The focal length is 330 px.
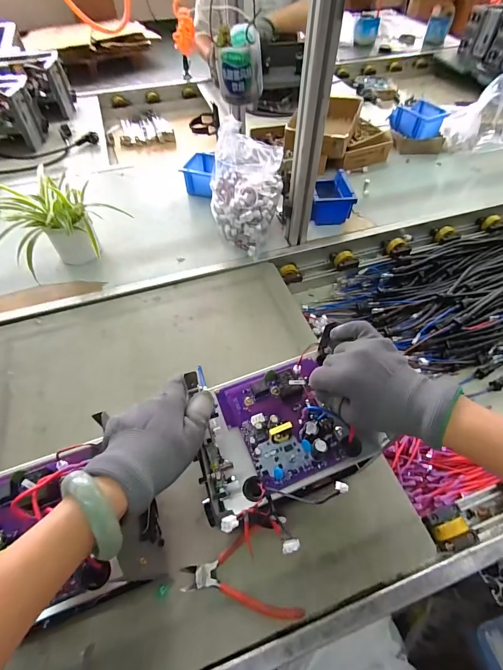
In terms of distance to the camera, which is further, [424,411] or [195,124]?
[195,124]

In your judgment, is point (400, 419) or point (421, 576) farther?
point (421, 576)

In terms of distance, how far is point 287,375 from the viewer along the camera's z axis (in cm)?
40.0

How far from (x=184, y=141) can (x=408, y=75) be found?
1.193 meters

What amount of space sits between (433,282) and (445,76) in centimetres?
142.8

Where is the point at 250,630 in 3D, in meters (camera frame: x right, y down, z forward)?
(-0.002, 0.346, 0.386)

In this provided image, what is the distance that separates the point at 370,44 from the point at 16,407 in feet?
7.224

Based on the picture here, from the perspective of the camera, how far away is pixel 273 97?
1.239 metres

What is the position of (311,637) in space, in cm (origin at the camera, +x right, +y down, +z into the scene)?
(7.0, 34.9, 37.9)

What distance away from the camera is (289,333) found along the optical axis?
2.086 feet

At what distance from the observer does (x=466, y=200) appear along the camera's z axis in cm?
108.2

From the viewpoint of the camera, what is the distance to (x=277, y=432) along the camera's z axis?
360 mm

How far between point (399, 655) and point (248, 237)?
0.757 m

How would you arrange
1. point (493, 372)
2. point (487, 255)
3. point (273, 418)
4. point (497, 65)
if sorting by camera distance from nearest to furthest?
point (273, 418), point (493, 372), point (487, 255), point (497, 65)

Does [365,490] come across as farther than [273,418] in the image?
Yes

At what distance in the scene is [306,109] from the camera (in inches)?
21.57

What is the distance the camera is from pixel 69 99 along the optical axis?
3.929 feet

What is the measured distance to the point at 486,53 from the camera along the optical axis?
1.508 meters

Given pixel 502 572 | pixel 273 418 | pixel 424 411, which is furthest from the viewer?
pixel 502 572

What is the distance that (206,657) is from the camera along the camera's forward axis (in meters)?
0.376

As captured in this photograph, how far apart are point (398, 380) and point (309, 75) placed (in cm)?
49.5

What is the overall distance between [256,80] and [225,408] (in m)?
0.448

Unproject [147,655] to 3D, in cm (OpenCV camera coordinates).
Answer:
(-12.0, 37.1, 38.1)
